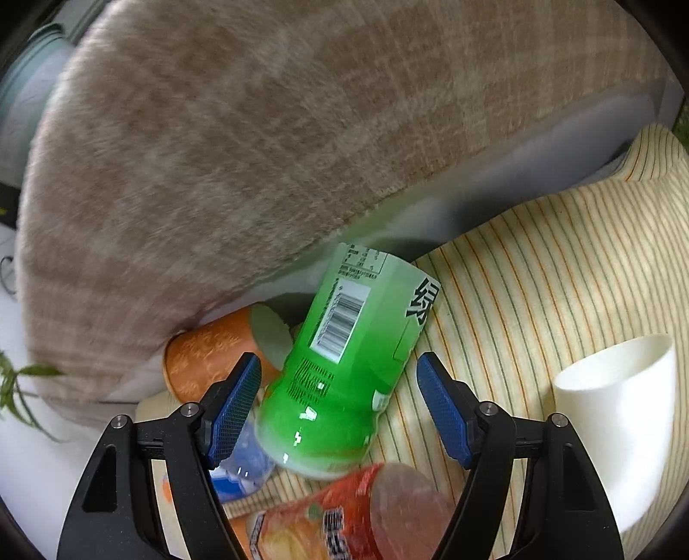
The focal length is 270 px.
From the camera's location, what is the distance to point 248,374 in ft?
0.336

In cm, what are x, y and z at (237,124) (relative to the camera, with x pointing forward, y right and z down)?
(6.4, -3.0, -4.8)

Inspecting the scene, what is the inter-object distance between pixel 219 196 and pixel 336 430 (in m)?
0.114

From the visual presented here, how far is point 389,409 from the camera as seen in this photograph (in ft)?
0.497

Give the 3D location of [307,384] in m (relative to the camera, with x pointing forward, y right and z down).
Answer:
(0.120, -0.015, 0.046)

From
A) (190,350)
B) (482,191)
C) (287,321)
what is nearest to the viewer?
(482,191)

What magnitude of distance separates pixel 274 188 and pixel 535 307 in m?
0.152

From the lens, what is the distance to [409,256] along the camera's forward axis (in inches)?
6.84

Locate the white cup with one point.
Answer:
(616, 414)

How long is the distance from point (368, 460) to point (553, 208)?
0.681 feet

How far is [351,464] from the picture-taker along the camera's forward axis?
117mm

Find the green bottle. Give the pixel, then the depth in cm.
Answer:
(345,358), 11.9 cm

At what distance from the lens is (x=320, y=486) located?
0.505 feet

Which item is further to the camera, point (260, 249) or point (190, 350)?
point (190, 350)

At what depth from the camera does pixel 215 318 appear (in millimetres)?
171

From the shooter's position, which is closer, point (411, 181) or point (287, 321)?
point (411, 181)

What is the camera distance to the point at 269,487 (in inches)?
6.82

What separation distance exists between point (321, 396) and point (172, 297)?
99mm

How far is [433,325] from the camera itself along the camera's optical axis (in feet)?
0.501
